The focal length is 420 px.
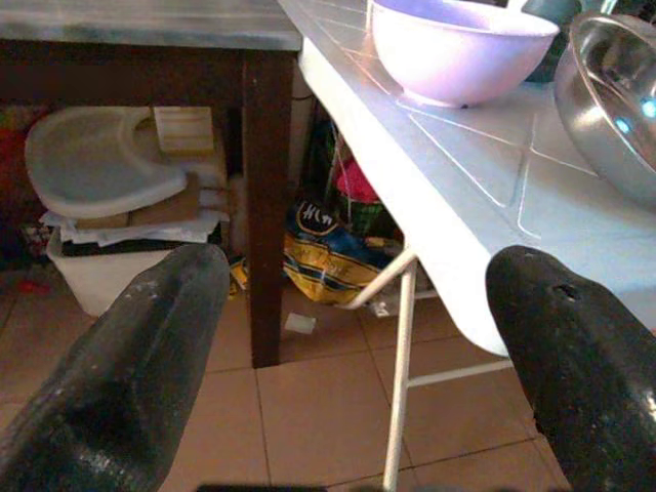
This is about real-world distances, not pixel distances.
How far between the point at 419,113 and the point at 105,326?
0.292 meters

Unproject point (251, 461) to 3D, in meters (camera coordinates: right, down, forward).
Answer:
(-0.149, 0.393, 0.750)

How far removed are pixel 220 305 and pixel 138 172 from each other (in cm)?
90.1

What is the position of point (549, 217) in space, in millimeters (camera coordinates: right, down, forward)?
(116, -15, 221)

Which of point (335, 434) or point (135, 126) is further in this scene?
point (135, 126)

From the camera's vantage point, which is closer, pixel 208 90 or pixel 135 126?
pixel 208 90

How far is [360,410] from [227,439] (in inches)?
10.44

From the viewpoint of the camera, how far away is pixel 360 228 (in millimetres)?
1021

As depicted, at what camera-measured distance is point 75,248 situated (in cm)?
79.4

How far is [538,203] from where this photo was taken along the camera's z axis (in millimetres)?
231

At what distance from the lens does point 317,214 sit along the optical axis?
962 mm

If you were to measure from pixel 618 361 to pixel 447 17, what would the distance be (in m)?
0.394

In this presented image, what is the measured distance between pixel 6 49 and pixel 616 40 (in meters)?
0.522

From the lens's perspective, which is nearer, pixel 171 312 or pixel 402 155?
pixel 171 312

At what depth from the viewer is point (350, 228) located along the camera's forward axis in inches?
40.09

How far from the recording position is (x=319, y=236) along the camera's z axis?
0.924m

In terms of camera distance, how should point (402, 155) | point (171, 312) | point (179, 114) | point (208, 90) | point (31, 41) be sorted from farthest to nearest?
point (179, 114) > point (208, 90) > point (31, 41) > point (402, 155) > point (171, 312)

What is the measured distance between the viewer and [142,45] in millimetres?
440

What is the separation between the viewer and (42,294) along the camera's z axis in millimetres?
941

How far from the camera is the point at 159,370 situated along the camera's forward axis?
64 mm

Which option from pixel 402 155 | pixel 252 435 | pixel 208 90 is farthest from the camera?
pixel 252 435

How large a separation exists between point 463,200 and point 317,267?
688 millimetres

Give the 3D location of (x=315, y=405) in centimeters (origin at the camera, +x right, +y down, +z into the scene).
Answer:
(-3.7, 32.4, 84.0)
